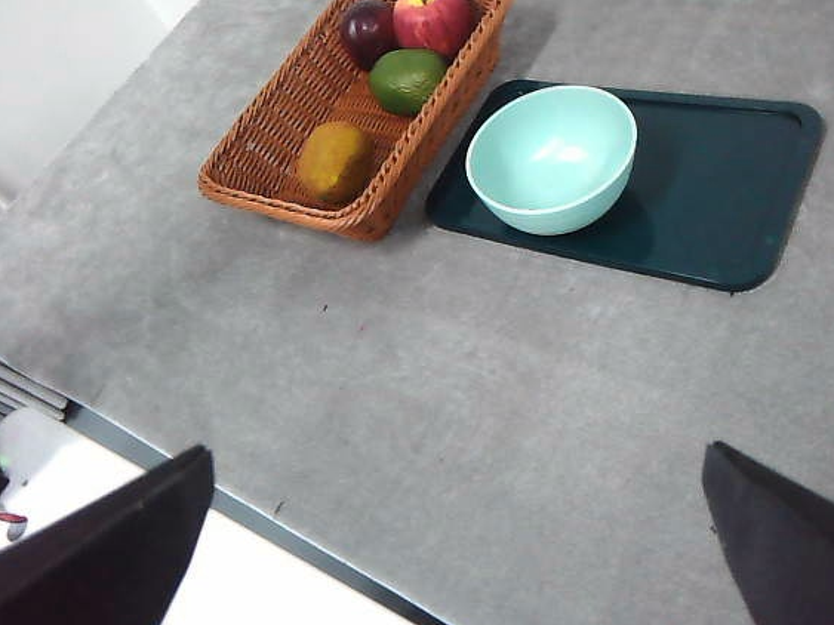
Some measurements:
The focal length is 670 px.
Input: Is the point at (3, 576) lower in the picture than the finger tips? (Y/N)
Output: Y.
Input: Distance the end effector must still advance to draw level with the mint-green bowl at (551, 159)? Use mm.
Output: Roughly 423 mm.
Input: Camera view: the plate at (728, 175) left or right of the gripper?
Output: From what I can see, right.
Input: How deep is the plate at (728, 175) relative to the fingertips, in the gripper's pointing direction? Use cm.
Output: About 37.0 cm.
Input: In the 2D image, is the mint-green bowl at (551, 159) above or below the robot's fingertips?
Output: The mint-green bowl at (551, 159) appears above the robot's fingertips in the 2D image.
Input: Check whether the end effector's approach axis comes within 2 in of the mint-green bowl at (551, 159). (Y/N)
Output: N
